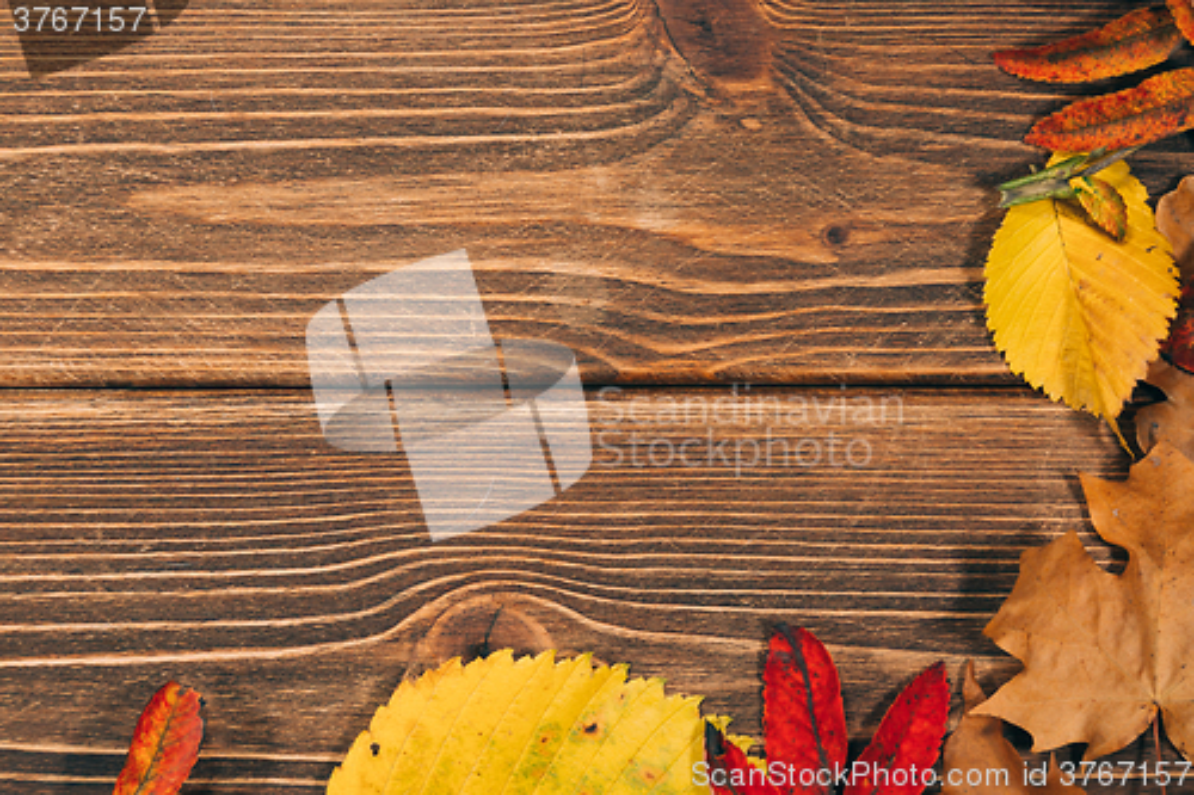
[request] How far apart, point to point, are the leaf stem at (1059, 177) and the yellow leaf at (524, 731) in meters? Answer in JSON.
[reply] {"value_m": 0.210}
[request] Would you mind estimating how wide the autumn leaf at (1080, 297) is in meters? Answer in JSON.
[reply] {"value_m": 0.053}
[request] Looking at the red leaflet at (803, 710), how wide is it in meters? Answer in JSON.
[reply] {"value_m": 0.021}
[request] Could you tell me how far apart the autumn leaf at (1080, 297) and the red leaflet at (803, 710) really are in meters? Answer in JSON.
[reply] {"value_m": 0.137}
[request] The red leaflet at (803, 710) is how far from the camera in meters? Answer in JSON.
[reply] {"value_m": 0.198}
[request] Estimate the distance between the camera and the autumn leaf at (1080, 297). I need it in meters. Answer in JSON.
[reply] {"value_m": 0.211}
